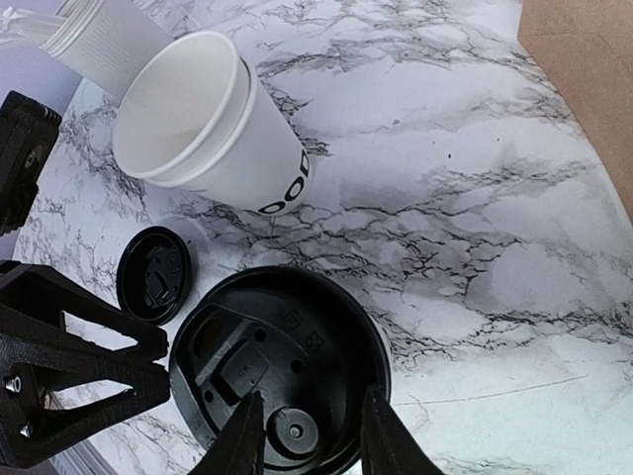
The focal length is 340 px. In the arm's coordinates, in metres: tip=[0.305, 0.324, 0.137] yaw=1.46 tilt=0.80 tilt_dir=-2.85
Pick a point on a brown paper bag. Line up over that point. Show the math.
Brown paper bag: pixel (564, 25)
Spot straight below the gripper: (317, 404)
Error right in the image: about 0.153 m
Error up in the image: about 0.194 m
Image right, in the arm's axes = (cos(yaw), sin(yaw)) = (cos(1.46), sin(1.46)) = (0.111, 0.994)
Image up, in the arm's axes = (-sin(yaw), cos(yaw)) = (-0.994, 0.111)
Move = error right * image right + error up * image up = 0.153 * (0.111, 0.994) + 0.194 * (-0.994, 0.111) = (-0.176, 0.174) m
Target = tip + move = (0.305, 0.324) + (-0.176, 0.174) = (0.129, 0.498) m
Distance to move = sqrt((-0.176)^2 + 0.174^2) = 0.247 m
Lined up already (within 0.02 m)? 0.247 >= 0.02, so no
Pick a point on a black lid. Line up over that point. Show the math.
Black lid: pixel (154, 276)
Spot straight below the gripper: (317, 404)
Error right in the image: about -0.201 m
Error up in the image: about 0.066 m
Image right, in the arm's axes = (cos(yaw), sin(yaw)) = (cos(1.46), sin(1.46)) = (0.111, 0.994)
Image up, in the arm's axes = (-sin(yaw), cos(yaw)) = (-0.994, 0.111)
Move = error right * image right + error up * image up = -0.201 * (0.111, 0.994) + 0.066 * (-0.994, 0.111) = (-0.088, -0.192) m
Target = tip + move = (0.305, 0.324) + (-0.088, -0.192) = (0.217, 0.132) m
Distance to move = sqrt((-0.088)^2 + (-0.192)^2) = 0.211 m
Lined up already (within 0.02 m)? 0.211 >= 0.02, so no
